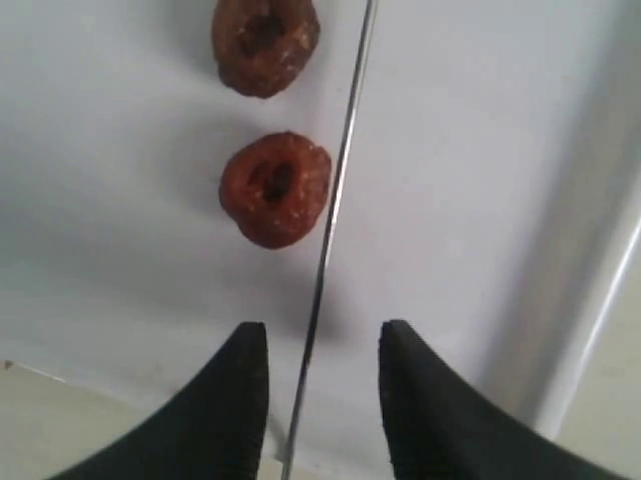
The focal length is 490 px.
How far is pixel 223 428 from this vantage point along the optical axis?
74mm

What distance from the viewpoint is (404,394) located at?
93 mm

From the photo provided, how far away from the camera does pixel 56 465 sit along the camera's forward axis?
0.533 ft

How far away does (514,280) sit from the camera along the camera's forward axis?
128 mm

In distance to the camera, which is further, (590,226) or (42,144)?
(42,144)

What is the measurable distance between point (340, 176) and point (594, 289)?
2.66 inches

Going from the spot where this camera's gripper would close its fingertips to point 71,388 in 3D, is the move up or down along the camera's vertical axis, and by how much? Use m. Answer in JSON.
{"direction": "down", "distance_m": 0.019}

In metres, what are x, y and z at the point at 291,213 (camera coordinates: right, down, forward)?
(-0.006, -0.002, 0.113)

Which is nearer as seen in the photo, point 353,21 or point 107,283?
point 353,21

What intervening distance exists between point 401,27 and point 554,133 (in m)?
0.046

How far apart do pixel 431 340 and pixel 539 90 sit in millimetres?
69

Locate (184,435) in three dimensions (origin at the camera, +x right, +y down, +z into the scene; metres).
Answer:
(-0.019, 0.031, 0.071)

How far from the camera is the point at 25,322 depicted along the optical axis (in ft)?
0.495

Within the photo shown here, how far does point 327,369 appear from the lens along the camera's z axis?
0.460ft

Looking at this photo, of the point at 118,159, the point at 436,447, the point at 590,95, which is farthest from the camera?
the point at 118,159

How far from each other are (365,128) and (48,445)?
0.143 m

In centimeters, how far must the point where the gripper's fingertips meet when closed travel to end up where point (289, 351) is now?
2.3

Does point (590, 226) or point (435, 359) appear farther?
point (590, 226)

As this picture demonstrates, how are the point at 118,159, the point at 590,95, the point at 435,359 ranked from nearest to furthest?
the point at 435,359 → the point at 590,95 → the point at 118,159

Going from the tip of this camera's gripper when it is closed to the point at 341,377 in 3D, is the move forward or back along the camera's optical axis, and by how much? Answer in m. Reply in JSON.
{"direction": "forward", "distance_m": 0.020}

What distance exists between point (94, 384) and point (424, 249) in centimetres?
10.4

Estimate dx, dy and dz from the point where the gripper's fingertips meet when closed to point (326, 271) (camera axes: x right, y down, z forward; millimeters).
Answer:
(0, -20, 15)

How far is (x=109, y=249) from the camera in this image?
14.4 centimetres

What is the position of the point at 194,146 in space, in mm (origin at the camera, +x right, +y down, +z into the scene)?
(-34, -20, 135)

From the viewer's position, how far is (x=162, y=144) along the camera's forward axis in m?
0.137

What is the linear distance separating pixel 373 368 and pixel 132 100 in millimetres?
99

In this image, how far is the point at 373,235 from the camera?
5.19 inches
